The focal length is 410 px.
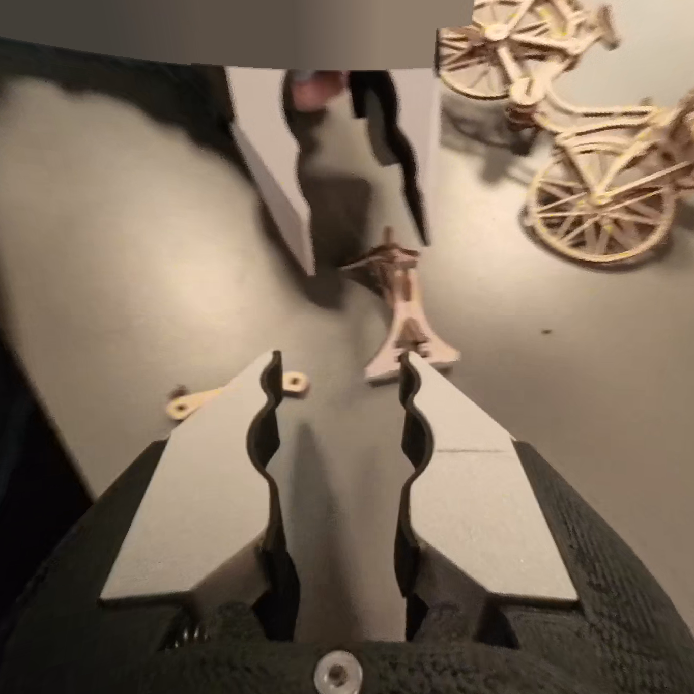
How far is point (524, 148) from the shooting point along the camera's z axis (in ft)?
0.837

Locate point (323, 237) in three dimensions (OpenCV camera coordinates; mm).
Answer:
(-12, -53, 217)

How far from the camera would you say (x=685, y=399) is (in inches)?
6.76

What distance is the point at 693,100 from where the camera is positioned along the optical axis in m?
0.224

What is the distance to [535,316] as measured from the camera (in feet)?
0.633

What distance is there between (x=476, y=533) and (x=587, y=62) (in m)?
0.351

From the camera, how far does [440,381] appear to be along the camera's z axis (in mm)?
116

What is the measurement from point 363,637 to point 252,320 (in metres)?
0.134

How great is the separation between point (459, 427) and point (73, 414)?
0.510 ft

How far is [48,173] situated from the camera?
0.783 ft

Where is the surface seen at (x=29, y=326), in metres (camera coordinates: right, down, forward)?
(-0.144, -0.007, 0.187)

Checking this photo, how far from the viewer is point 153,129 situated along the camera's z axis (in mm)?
259

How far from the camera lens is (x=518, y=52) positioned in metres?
0.247

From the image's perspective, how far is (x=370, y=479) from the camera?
0.500 feet

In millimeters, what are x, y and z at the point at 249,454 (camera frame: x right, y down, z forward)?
(-21, 24, 87)
